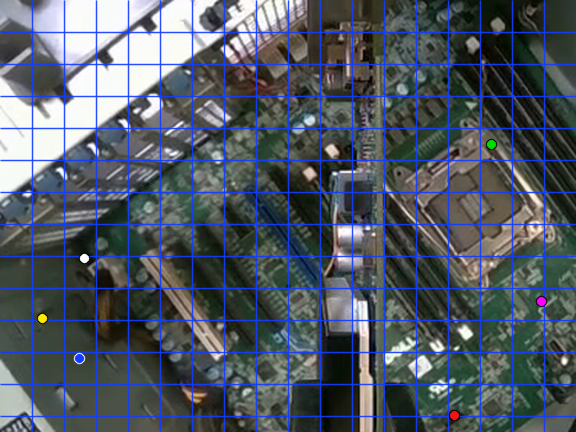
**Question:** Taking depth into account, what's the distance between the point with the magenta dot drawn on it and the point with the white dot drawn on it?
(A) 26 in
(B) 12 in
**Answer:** (B) 12 in

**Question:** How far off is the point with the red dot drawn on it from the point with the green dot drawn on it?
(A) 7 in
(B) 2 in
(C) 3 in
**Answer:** (A) 7 in

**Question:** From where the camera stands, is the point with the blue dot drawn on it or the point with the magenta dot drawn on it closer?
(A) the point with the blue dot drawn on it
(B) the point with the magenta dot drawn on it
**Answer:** (A) the point with the blue dot drawn on it

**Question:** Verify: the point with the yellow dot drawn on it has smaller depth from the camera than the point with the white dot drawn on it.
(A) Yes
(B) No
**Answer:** (A) Yes

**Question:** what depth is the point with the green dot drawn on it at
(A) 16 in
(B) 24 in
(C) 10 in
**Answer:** (A) 16 in

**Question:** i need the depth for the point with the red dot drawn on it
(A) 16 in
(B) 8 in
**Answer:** (A) 16 in

